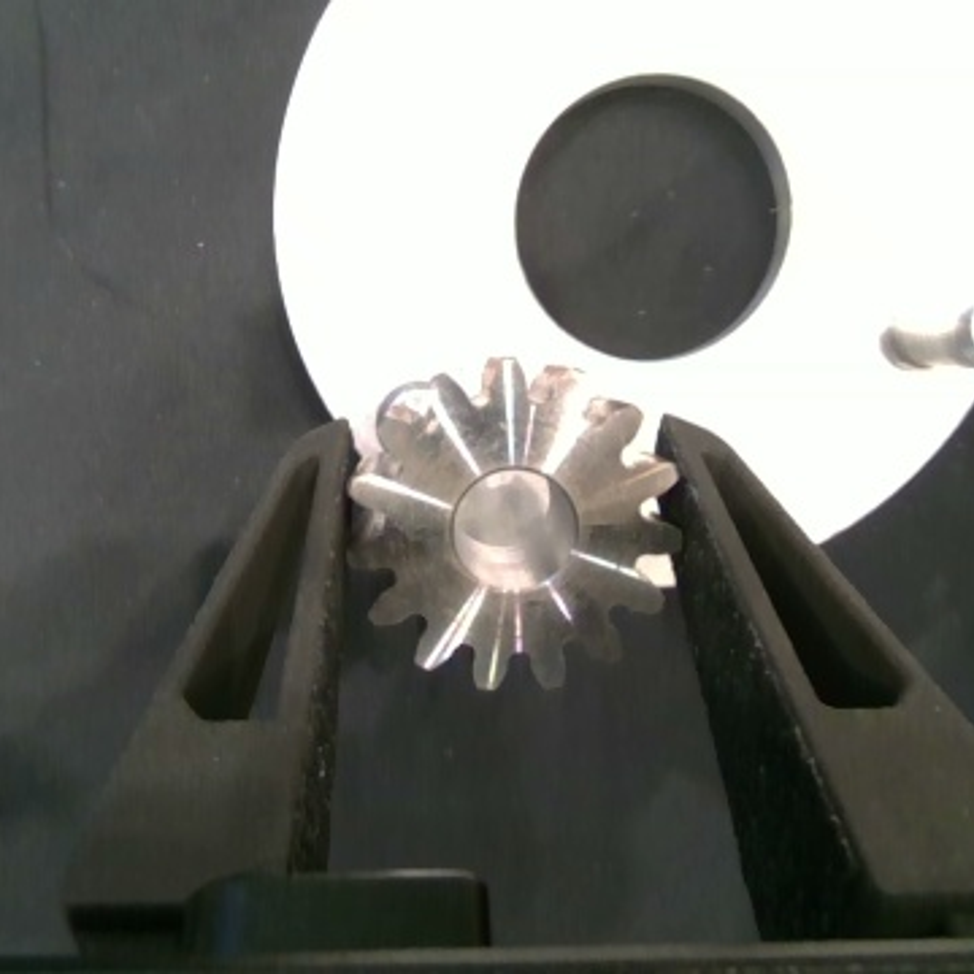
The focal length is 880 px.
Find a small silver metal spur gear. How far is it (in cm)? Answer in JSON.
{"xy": [509, 531], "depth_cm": 10.7}
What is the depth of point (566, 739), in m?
0.181
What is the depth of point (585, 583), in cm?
10.8
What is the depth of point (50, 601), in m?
0.181
